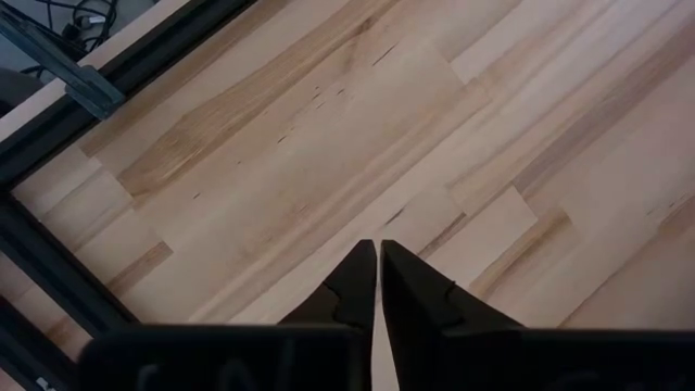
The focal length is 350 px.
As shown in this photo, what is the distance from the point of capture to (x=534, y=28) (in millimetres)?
319

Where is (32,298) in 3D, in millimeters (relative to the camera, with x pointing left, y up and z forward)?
(243, -76, 266)

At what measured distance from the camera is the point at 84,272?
0.27m

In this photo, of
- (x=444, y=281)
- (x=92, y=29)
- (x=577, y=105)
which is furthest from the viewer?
(x=92, y=29)

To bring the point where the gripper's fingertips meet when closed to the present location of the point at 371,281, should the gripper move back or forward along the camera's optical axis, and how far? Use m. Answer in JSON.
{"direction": "back", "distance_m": 0.032}

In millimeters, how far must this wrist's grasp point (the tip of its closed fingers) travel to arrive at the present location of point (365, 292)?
39

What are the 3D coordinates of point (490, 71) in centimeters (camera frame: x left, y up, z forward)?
(-12.6, 11.4, 31.4)

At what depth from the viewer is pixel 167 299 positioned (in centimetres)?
28.3

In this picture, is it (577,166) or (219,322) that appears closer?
(219,322)

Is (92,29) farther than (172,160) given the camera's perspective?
Yes

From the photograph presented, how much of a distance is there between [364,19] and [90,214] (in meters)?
0.27

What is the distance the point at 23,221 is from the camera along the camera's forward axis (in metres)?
0.25

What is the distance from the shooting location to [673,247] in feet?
1.15

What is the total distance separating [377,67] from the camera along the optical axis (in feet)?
0.98

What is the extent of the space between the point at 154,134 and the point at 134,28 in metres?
0.08

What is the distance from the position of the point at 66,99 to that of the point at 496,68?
13.60 inches

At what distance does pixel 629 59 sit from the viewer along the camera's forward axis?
1.095 feet

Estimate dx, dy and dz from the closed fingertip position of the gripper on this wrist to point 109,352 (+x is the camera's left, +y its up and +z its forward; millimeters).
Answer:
(34, 4, -75)

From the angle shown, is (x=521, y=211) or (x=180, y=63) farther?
(x=521, y=211)

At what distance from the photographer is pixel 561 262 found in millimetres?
333

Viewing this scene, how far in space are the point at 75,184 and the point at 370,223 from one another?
0.773ft

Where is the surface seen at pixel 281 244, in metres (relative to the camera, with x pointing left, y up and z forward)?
(0.057, -0.039, 0.294)

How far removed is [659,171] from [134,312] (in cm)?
49.8

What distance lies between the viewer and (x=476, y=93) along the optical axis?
1.027ft

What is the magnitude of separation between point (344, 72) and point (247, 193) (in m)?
0.13

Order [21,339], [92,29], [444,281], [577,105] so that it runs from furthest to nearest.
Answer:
[92,29], [577,105], [21,339], [444,281]

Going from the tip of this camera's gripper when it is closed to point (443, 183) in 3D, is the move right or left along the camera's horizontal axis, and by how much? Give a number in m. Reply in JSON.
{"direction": "right", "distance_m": 0.073}
